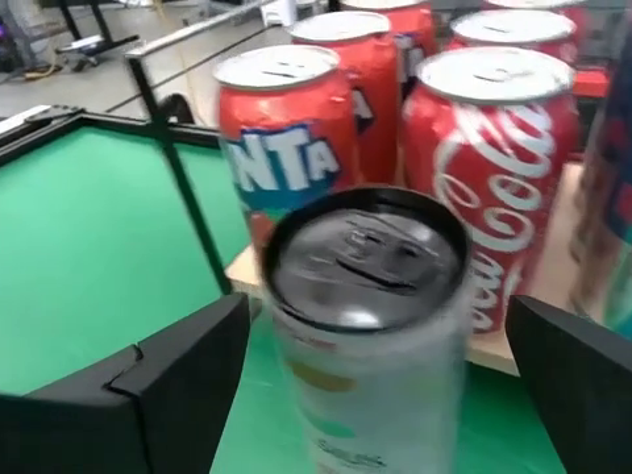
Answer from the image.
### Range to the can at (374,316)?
It's about 89mm away.

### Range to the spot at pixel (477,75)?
It's about 153mm away.

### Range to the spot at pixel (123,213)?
It's about 438mm away.

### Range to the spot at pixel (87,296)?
It's about 347mm away.

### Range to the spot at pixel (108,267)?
It's about 372mm away.

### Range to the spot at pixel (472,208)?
It's about 155mm away.

